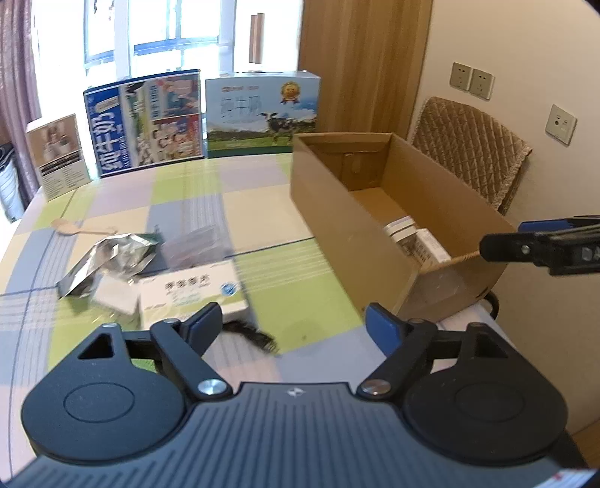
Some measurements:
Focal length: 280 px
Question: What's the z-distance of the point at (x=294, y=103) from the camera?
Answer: The camera is 594 mm from the point at (x=294, y=103).

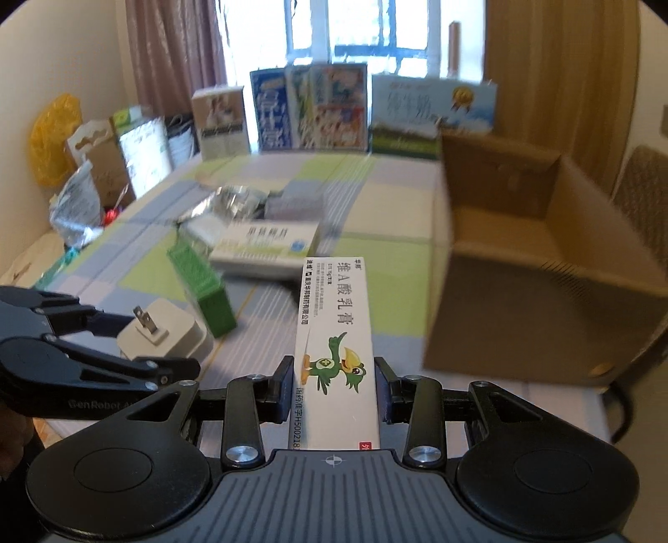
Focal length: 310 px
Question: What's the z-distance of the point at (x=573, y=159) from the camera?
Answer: The camera is 619 mm from the point at (x=573, y=159).

